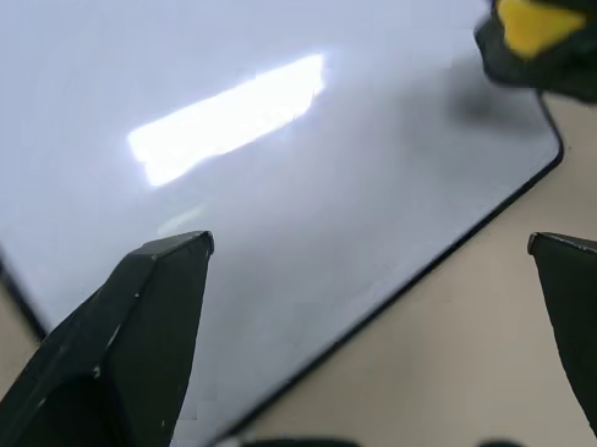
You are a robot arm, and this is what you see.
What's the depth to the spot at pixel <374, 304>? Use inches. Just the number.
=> 7.9
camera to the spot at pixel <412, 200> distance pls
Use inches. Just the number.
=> 8.6
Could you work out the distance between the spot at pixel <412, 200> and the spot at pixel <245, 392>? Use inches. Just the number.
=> 4.3
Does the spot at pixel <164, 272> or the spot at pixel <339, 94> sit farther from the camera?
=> spot at pixel <339, 94>
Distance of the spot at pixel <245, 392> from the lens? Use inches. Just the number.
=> 6.9
